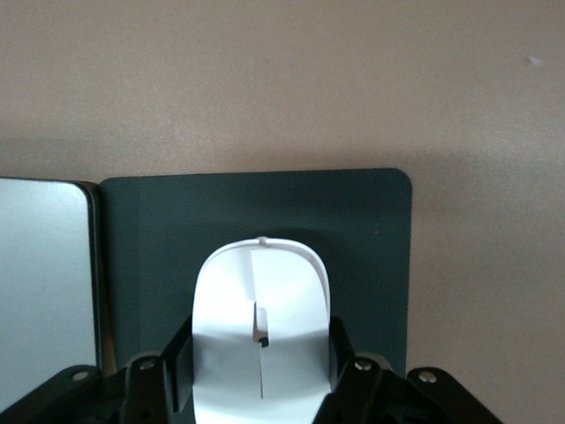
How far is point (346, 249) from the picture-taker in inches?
7.04

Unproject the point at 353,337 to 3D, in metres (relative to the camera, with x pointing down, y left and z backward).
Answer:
(0.067, -0.037, -0.187)

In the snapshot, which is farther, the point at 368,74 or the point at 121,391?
the point at 368,74

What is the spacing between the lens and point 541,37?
16.4cm

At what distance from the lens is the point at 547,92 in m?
0.168

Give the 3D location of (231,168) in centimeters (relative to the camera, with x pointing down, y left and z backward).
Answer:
(-2.4, 2.7, -17.3)

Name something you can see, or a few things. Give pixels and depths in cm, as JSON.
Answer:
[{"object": "glossy white oval mouse", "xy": [261, 332], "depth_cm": 13.1}]

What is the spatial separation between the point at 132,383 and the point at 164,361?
0.015 meters

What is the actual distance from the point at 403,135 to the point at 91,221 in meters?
0.159

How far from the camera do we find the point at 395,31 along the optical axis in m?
0.163

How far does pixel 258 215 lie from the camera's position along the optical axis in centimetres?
17.5

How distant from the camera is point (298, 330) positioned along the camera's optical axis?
13.3cm

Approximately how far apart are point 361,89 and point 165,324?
15.9 centimetres

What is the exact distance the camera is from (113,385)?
0.110 metres

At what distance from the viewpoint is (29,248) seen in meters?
0.165

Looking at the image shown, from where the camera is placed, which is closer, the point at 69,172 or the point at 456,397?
the point at 456,397

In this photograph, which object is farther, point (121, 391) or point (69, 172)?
point (69, 172)

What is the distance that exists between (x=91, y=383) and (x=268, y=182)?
0.360 feet
